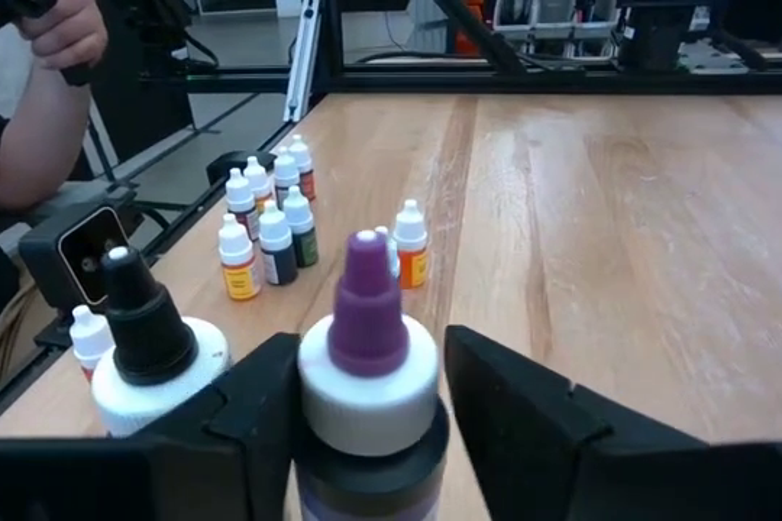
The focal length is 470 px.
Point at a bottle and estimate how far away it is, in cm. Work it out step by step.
Location: (374, 439)
Edges: (300, 375), (436, 375)
Size in the image = 436 - 300 = 136 px
Actual size: about 2.5 cm
Distance = focal length * actual size / size in the image = 470 * 2.5 / 136 = 8.6 cm
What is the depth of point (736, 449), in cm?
3.9
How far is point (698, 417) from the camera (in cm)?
17.8
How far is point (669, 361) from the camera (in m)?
0.20
